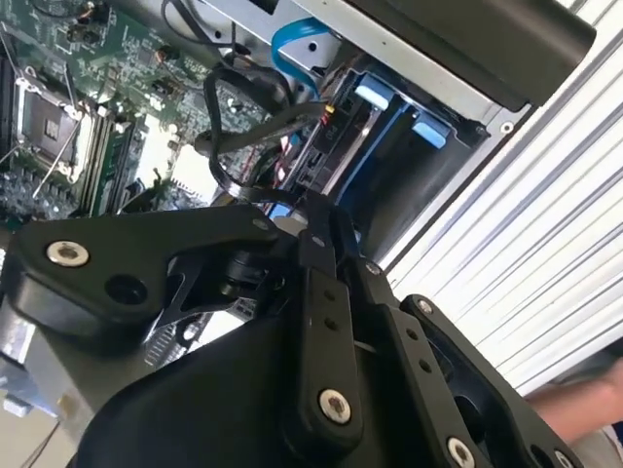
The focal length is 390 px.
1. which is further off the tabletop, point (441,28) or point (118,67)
point (441,28)
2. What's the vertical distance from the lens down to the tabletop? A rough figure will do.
approx. 14 in
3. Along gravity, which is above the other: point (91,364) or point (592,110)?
point (91,364)
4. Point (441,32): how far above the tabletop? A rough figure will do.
approx. 7 in
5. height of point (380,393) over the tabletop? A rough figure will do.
approx. 12 in
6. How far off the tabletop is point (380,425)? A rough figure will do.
approx. 12 in
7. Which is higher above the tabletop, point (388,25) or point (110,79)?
point (388,25)
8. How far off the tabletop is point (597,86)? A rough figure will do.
approx. 0 in
